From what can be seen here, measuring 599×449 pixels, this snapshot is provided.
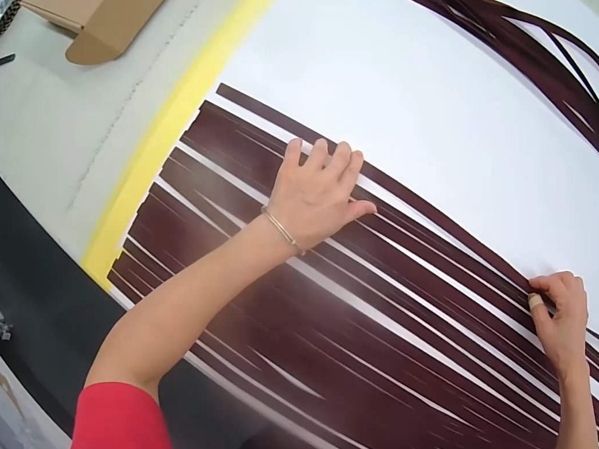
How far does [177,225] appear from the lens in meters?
0.43

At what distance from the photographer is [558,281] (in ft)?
1.05

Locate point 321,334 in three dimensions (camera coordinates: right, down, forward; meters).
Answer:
(0.027, 0.128, 0.402)

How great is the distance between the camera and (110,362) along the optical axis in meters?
0.26

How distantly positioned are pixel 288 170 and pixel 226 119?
0.12 metres

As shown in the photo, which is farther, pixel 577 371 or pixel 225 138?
pixel 225 138

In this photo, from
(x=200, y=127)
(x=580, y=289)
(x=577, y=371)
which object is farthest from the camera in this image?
(x=200, y=127)

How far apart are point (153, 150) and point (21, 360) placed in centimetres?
163.3

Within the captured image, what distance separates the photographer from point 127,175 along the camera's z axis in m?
0.44

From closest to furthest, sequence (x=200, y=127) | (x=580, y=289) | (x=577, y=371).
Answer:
(x=577, y=371), (x=580, y=289), (x=200, y=127)

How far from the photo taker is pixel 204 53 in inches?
16.83

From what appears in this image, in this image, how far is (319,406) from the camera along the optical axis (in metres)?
0.40

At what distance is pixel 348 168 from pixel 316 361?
0.738 ft

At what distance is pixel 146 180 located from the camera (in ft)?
1.43

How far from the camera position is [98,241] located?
444 millimetres

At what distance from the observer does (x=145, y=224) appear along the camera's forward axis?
0.44 metres

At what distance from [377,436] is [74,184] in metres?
0.55

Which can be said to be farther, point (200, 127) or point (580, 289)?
point (200, 127)

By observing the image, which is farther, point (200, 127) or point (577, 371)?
point (200, 127)

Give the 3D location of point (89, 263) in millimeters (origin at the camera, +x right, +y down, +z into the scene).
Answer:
(-304, 54, 448)

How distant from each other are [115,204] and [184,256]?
5.01 inches

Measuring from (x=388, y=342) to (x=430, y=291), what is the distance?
7.6 centimetres

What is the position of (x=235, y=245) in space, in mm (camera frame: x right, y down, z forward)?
(-60, 20, 331)
